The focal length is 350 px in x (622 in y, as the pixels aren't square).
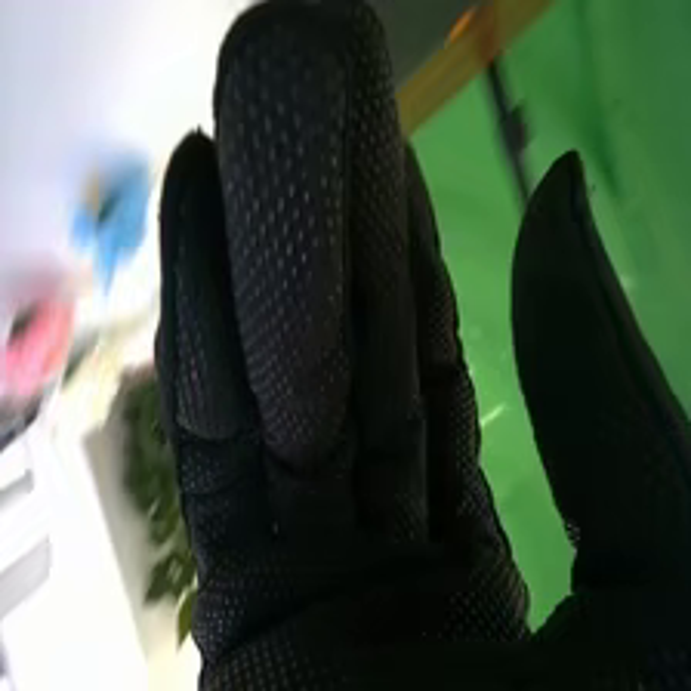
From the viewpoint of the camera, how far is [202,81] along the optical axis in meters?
0.18

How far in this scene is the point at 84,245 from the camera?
197mm

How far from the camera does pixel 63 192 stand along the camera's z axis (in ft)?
0.57

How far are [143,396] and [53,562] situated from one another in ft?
2.83

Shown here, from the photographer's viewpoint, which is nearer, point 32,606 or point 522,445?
point 522,445

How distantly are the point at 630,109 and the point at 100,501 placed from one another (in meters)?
3.20

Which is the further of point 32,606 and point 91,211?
point 32,606

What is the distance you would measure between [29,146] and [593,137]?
1356mm

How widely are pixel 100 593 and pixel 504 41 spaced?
3.15 metres

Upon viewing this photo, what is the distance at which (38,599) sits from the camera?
2.50m

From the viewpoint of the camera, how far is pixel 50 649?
8.221 ft

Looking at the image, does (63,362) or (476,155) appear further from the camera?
(476,155)

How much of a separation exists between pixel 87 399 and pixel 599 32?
136.8 cm

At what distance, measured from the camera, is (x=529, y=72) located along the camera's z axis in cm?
115.4

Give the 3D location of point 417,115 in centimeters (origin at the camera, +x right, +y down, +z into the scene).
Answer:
(7.9, -14.7, 39.9)

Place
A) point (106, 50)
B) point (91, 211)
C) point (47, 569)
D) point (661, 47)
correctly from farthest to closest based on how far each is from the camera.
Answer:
1. point (47, 569)
2. point (661, 47)
3. point (91, 211)
4. point (106, 50)

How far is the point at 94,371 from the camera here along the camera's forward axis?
29.9 centimetres

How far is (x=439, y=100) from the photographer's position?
1.330ft

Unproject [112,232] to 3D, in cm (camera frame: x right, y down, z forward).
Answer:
(-12.6, -3.3, 18.4)

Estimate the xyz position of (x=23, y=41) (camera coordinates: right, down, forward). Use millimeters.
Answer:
(-115, -60, 123)

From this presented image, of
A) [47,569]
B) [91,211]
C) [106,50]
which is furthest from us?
[47,569]

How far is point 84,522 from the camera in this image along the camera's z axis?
250.8 cm

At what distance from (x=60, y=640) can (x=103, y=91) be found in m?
3.33
